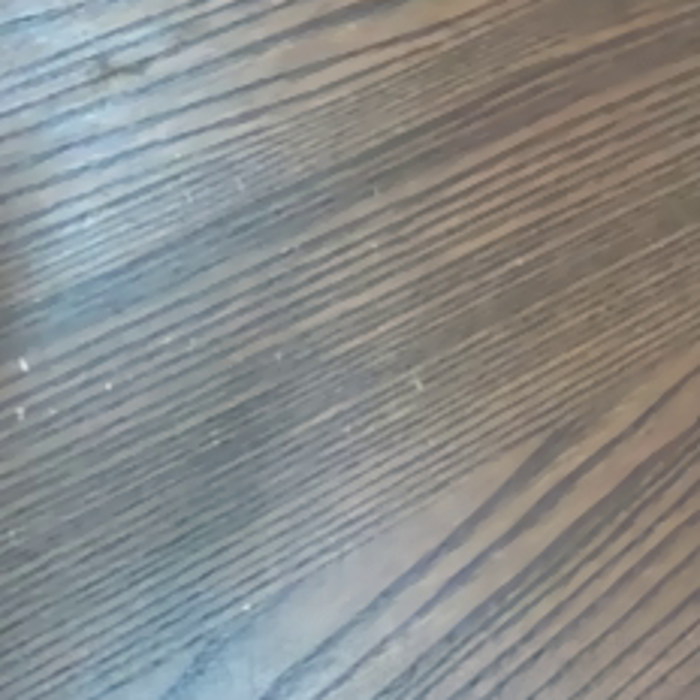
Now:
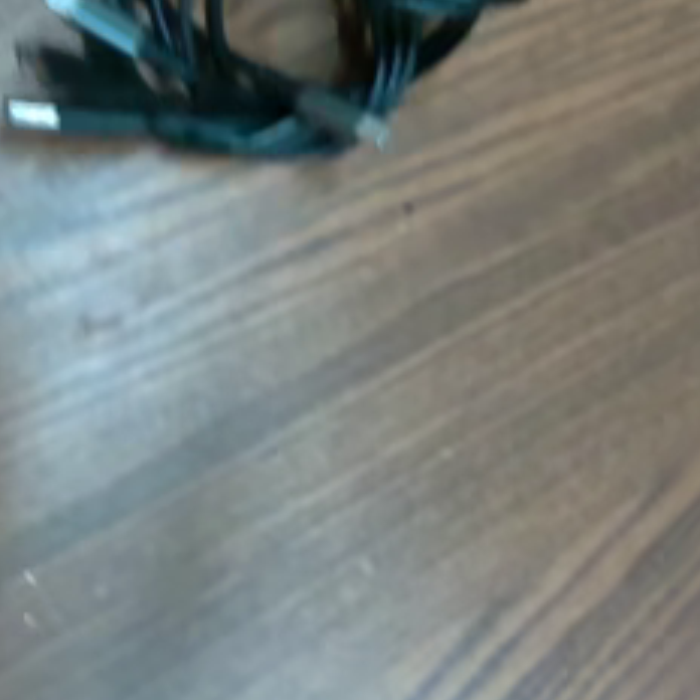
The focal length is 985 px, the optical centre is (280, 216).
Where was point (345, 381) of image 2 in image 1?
[410, 166]
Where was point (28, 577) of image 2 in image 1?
[22, 364]
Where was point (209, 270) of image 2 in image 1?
[258, 14]
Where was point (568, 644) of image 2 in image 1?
[633, 485]
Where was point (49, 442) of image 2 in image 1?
[54, 205]
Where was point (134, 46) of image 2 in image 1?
out of view
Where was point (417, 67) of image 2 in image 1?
out of view
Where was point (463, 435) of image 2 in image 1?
[539, 242]
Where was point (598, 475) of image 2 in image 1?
[685, 301]
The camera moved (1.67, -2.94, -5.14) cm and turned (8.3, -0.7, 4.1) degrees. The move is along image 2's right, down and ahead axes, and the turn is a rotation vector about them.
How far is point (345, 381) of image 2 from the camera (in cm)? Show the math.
Match in image 1: (410, 166)
Lens distortion: small
Without the rotation = (410, 166) rotated by (-8.3, 0.7, -4.1) degrees = (424, 299)
Disparity in y = 299 - 381 = -82 px
Pixels from centre = 299 - 216 = 83 px
Depth = (focal length × move down - pixels from centre × move ahead) / disparity = (985 × (-2.94) - 83 × (-5.14)) / (-82) = (-2895.9 - (-426.62)) / (-82) = -2469.28 / (-82) = 30.1 cm
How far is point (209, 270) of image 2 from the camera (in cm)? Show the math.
Match in image 1: (258, 14)
Lens distortion: small
Without the rotation = (258, 14) rotated by (-8.3, 0.7, -4.1) degrees = (261, 161)
Disparity in y = 161 - 270 = -109 px
Pixels from centre = 161 - 216 = -55 px
Depth = (focal length × move down - pixels from centre × move ahead) / disparity = (985 × (-2.94) - (-55) × (-5.14)) / (-109) = (-2895.9 - 282.7) / (-109) = -3178.6 / (-109) = 29.2 cm
